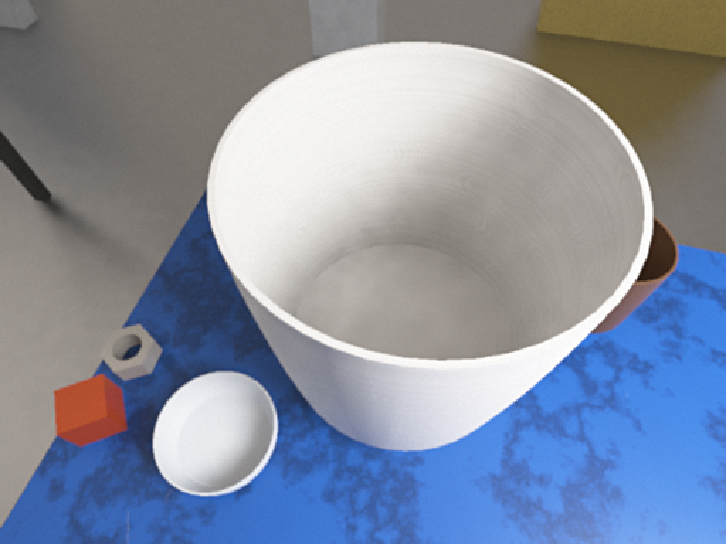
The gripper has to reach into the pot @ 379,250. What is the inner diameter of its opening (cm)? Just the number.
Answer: 22.4
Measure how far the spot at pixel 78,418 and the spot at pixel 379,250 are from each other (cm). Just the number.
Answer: 28.8
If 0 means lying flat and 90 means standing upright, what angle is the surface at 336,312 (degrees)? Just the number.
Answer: 0
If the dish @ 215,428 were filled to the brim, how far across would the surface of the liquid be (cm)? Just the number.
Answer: 8.7
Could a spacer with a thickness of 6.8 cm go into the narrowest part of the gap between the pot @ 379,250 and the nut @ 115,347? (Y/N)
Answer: Y
